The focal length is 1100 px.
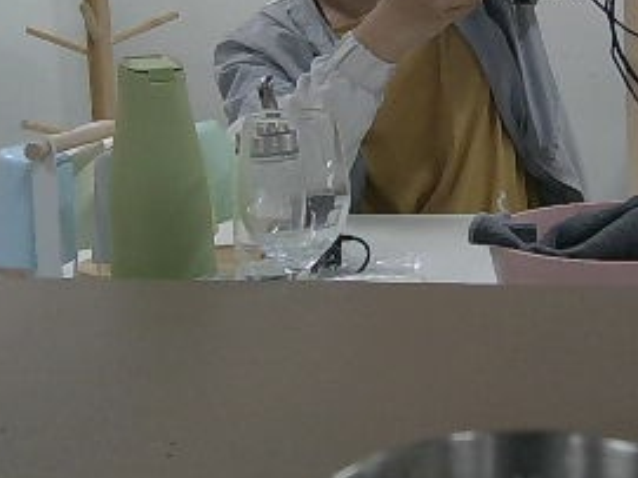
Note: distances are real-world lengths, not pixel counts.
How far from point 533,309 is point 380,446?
182 mm

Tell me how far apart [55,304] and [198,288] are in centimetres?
8.0

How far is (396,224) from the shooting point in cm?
128.7

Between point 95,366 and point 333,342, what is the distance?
112 mm

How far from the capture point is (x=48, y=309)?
64.5 cm

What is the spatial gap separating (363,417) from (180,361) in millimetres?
121

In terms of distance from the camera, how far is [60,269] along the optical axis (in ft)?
2.788

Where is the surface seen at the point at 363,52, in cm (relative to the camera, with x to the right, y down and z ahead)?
(4.9, -20.7, 121.0)

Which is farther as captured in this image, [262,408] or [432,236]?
[432,236]

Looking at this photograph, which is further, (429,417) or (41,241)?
(41,241)

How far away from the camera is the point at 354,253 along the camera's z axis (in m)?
1.089

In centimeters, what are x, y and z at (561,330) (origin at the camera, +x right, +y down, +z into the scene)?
(11.9, 4.6, 53.8)

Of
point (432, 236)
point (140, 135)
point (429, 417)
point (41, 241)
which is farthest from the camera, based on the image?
point (432, 236)

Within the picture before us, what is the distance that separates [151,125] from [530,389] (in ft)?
1.173

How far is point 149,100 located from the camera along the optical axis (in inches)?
28.57

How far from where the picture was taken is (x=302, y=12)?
1.388m

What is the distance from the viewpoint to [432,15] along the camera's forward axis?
1.181m

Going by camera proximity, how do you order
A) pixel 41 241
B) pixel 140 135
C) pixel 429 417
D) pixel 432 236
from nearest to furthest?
pixel 429 417 → pixel 140 135 → pixel 41 241 → pixel 432 236

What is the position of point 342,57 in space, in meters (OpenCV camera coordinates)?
(0.025, -0.203, 1.220)

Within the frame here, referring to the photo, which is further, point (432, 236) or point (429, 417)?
point (432, 236)

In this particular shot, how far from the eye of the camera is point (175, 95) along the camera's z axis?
0.734 meters

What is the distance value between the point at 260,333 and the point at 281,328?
0.48 inches

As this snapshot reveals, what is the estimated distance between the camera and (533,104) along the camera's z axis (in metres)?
1.385
